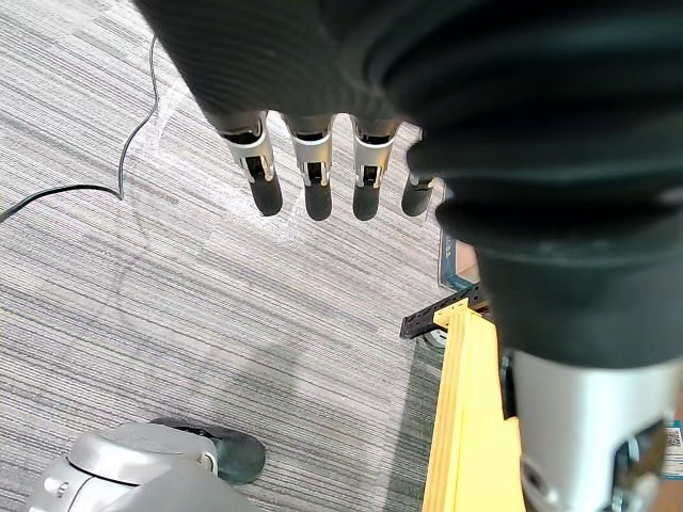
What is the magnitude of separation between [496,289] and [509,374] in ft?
0.061

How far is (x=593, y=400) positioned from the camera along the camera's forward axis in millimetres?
52

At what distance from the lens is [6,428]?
410 millimetres

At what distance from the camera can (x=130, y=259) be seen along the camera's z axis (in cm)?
55.5

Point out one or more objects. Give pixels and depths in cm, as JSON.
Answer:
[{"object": "grey floor", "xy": [161, 299], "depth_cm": 55.0}]

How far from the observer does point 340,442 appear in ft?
1.899

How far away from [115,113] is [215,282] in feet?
1.337

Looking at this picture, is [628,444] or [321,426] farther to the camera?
[321,426]

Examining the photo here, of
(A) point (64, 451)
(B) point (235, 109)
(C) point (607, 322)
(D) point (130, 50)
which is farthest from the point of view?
(D) point (130, 50)

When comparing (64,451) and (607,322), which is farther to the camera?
(64,451)

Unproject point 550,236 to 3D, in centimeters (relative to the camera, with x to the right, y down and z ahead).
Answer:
(3.0, -0.4, 4.8)

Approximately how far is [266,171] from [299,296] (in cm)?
52.7

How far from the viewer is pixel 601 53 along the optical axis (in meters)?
0.041

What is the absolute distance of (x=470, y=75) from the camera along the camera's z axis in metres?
0.050

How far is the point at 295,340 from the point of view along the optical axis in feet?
2.025

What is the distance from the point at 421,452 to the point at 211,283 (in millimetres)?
521

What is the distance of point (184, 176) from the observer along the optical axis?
65.7 centimetres

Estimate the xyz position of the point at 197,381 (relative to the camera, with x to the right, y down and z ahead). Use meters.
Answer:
(-0.248, 0.188, 0.525)
